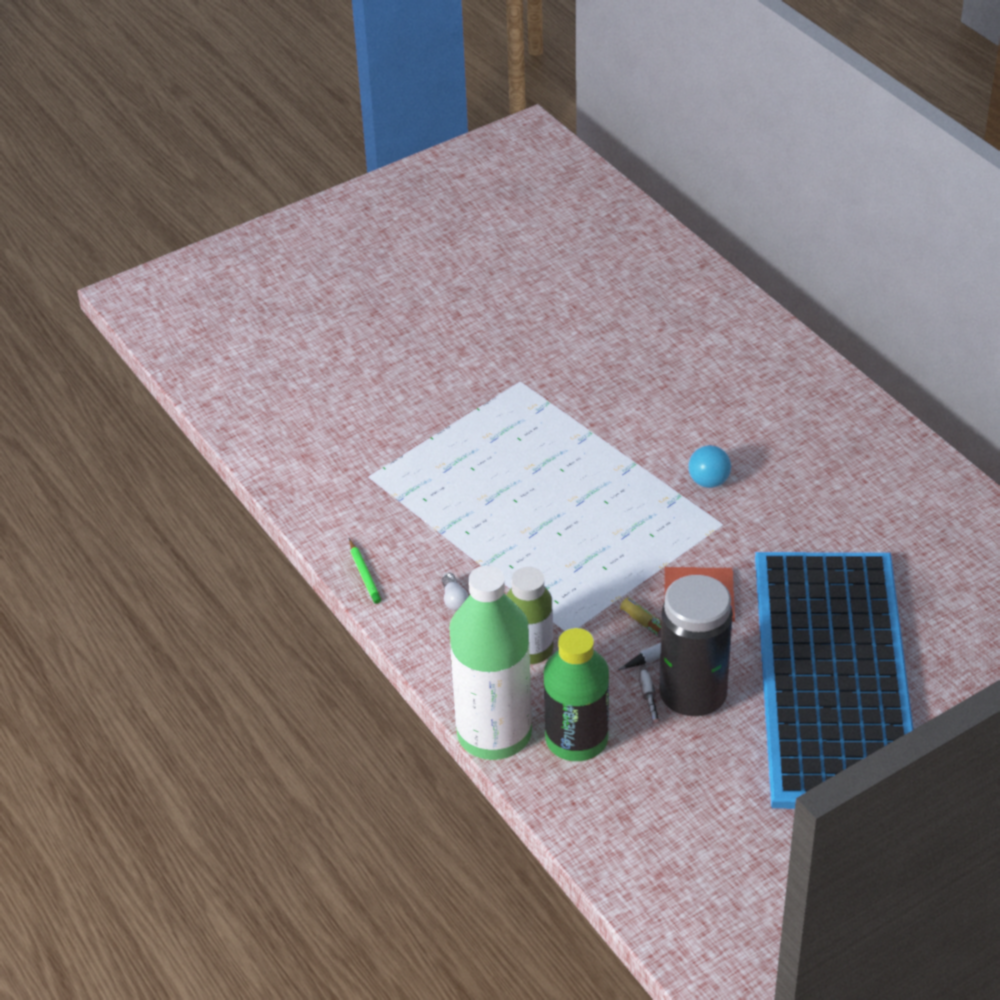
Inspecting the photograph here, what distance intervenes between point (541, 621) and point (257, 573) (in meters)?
1.272

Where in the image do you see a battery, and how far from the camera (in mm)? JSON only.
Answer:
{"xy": [641, 616], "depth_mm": 2023}

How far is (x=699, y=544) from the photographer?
2106mm

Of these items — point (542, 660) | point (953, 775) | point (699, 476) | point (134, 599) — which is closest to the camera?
point (953, 775)

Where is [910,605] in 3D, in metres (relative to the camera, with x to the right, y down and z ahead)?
(0.390, 0.100, 2.040)

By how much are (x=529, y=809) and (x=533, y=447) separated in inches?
18.21

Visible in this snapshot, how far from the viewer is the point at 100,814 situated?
9.404 feet

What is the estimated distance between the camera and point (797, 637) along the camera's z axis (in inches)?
78.47

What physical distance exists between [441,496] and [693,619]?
394 mm

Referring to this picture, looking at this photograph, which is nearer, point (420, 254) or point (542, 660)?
point (542, 660)

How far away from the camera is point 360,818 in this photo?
2.849 m

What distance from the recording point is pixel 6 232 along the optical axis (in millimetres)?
3783

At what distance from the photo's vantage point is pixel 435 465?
2.197 metres

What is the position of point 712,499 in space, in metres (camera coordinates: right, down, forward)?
(0.213, -0.001, 2.150)

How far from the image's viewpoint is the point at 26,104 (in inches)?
160.04

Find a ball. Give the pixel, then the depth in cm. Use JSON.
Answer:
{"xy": [709, 466], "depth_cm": 213.2}

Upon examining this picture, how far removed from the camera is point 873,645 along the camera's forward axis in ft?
6.520

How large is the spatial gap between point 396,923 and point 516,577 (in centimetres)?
91.8

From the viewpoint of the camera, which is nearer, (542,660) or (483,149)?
(542,660)
